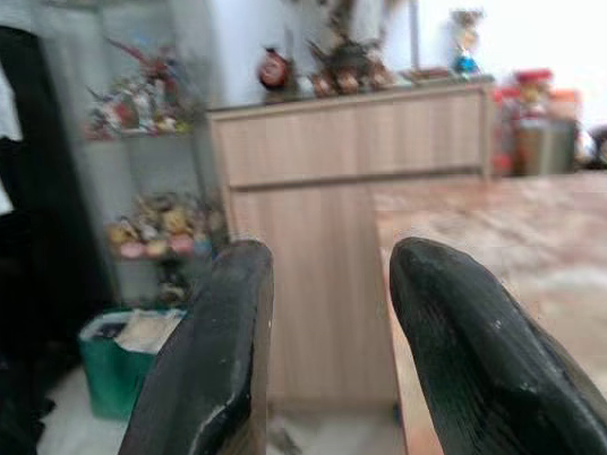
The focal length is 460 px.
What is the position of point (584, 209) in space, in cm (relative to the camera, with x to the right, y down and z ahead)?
(37.6, -2.3, 62.5)

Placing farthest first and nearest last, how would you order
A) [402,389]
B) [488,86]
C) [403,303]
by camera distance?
[488,86]
[402,389]
[403,303]

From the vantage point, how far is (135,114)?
4.152ft

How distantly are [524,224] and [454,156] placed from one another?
0.34m

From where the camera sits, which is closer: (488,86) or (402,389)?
(402,389)

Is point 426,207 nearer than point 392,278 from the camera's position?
No

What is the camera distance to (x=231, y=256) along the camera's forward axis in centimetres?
8.8

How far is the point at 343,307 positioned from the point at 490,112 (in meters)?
0.52

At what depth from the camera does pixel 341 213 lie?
976 millimetres

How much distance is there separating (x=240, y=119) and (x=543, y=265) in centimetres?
63.7

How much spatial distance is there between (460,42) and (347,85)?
0.57 metres

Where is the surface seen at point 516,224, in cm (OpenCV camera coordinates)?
(27.5, -0.3, 60.1)

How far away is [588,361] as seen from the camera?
0.34 meters

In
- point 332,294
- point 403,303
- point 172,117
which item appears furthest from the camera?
point 172,117

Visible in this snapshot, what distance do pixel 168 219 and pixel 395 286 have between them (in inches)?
54.29

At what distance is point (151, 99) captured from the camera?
1.26 metres

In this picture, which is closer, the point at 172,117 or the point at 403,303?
the point at 403,303

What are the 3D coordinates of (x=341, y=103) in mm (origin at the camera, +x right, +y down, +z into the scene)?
(72, -242, 893)

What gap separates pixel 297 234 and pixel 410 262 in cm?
91.6

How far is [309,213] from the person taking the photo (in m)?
0.98

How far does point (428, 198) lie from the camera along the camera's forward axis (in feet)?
2.44

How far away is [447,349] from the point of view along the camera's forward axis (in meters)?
0.07

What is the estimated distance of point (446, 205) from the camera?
2.312ft
